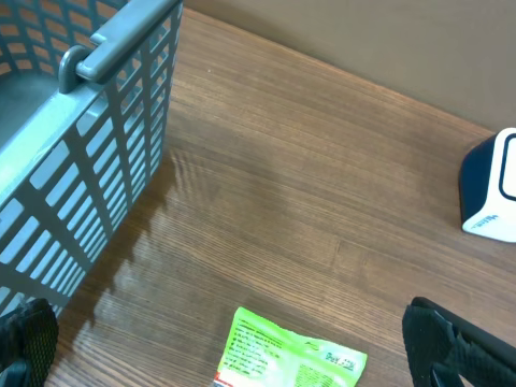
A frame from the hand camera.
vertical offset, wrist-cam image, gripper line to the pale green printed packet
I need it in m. Go 0.224 m down.
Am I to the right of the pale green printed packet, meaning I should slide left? No
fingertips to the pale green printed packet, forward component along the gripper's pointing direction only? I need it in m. 0.166 m in the pointing direction.
